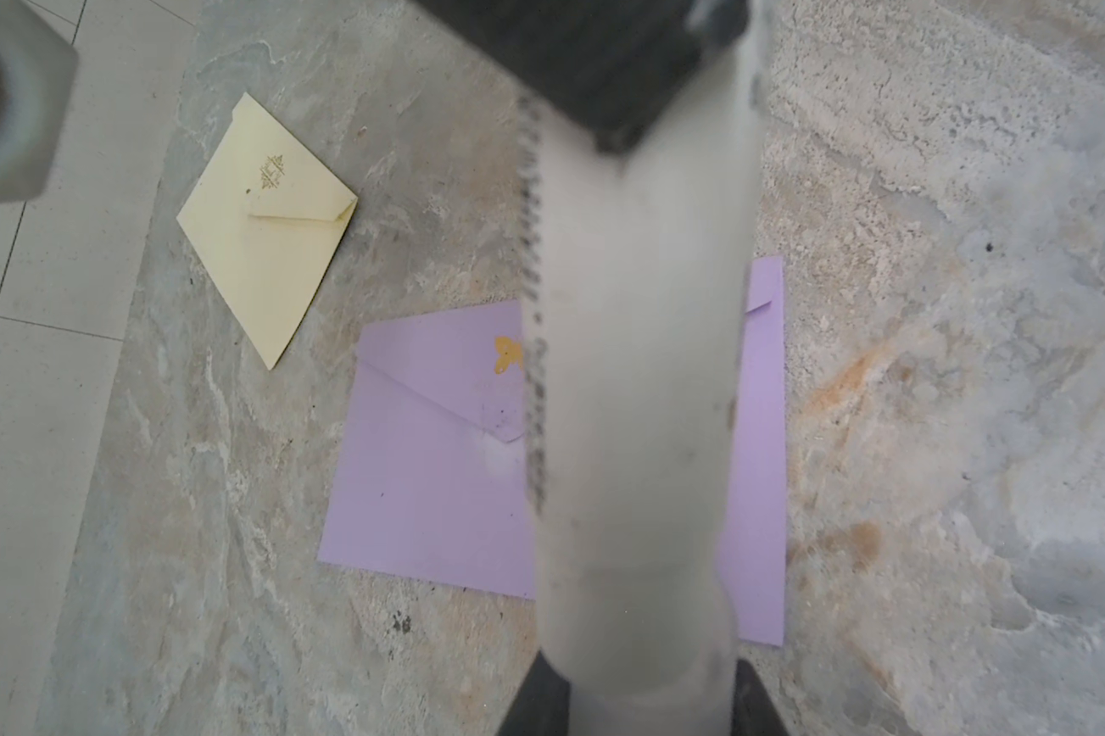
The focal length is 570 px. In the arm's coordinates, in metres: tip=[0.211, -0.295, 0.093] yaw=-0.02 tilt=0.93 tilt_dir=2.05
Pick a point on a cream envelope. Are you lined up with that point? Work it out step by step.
Cream envelope: pixel (265, 214)
Spot straight below the gripper: (782, 614)
Error right in the picture ≈ -0.322 m
Error up in the picture ≈ 0.213 m
Picture right, in the arm's axes = (cos(yaw), sin(yaw)) = (cos(-0.02), sin(-0.02)) = (1.000, -0.020)
Picture up, in the arm's axes = (-sin(yaw), cos(yaw)) = (0.020, 1.000)
Move = error right · picture right + error up · picture up = -0.322 · (1.000, -0.020) + 0.213 · (0.020, 1.000) = (-0.318, 0.219) m
Goal = tip + move = (0.211, -0.295) + (-0.318, 0.219) = (-0.107, -0.076) m
Distance to move = √((-0.318)² + 0.219²) = 0.386 m
Lined up (within 0.02 m)? 0.386 ≥ 0.02, so no
